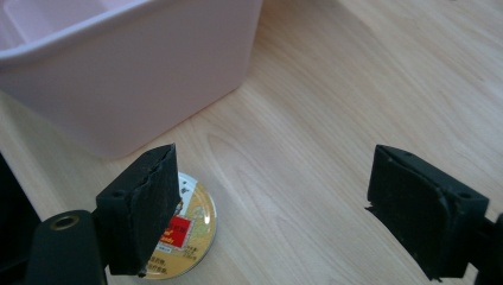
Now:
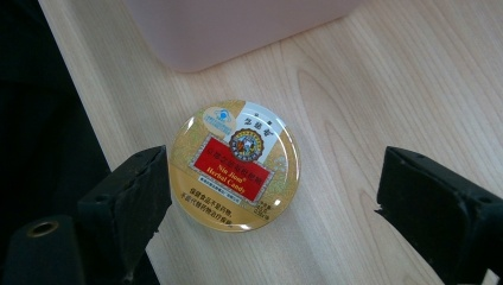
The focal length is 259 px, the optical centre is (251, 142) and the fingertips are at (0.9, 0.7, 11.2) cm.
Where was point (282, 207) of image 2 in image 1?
[205, 246]
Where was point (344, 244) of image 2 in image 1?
[273, 266]
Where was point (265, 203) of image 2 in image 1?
[191, 247]
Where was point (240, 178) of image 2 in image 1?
[168, 231]
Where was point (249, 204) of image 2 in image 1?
[178, 251]
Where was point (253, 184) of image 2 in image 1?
[179, 234]
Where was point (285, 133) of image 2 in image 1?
[199, 187]
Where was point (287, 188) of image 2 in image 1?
[207, 229]
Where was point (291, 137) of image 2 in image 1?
[204, 189]
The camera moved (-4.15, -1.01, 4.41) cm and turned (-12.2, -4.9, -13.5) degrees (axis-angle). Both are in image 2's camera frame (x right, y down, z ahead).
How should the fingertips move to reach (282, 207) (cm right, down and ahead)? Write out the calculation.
Match in image 1: (205, 246)
Lens distortion: small
Without the rotation = (205, 246) rotated by (12.2, 4.9, 13.5) degrees = (214, 176)
Shift in x = 214 - 282 = -68 px
Pixels from centre = 214 - 251 = -37 px
Depth = (focal length · move right - pixels from centre · move ahead) / shift = (259 · (-4.15) - (-37) · 4.41) / (-68) = (-1074.85 - (-163.17)) / (-68) = -911.68 / (-68) = 13.4 cm
Right of the camera = (x - centre x) · depth / focal length = (282 - 251) · 13.4 / 259 = 1.6 cm
Down from the camera = (y - centre y) · depth / focal length = (207 - 142) · 13.4 / 259 = 3.4 cm
From the fingertips = (right, down, depth) - fingertips = (1.6, 3.4, 13.4) - (0.9, 0.7, 11.2) = (0.7, 2.7, 2.2) cm
Is that point where the fingertips would close? no
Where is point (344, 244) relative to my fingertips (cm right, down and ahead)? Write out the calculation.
Match in image 1: (273, 266)
Lens distortion: small
Without the rotation = (273, 266) rotated by (12.2, 4.9, 13.5) degrees = (271, 209)
Shift in x = 271 - 344 = -73 px
Pixels from centre = 271 - 251 = 20 px
Depth = (focal length · move right - pixels from centre · move ahead) / shift = (259 · (-4.15) - 20 · 4.41) / (-73) = (-1074.85 - 88.2) / (-73) = -1163.05 / (-73) = 15.9 cm
Right of the camera = (x - centre x) · depth / focal length = (344 - 251) · 15.9 / 259 = 5.7 cm
Down from the camera = (y - centre y) · depth / focal length = (244 - 142) · 15.9 / 259 = 6.3 cm
From the fingertips = (right, down, depth) - fingertips = (5.7, 6.3, 15.9) - (0.9, 0.7, 11.2) = (4.8, 5.6, 4.7) cm
Is that point where the fingertips would close? no
